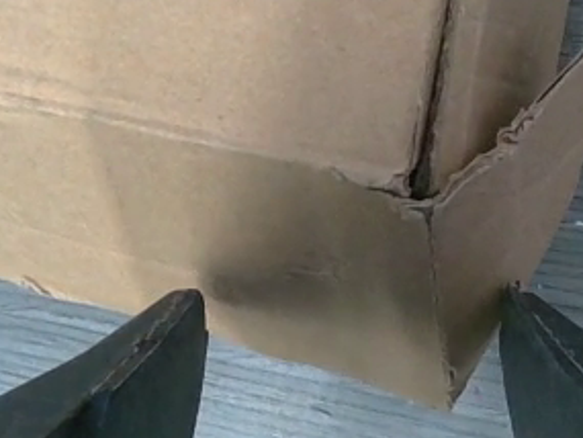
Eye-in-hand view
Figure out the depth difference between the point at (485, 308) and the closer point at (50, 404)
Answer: ~4.2 centimeters
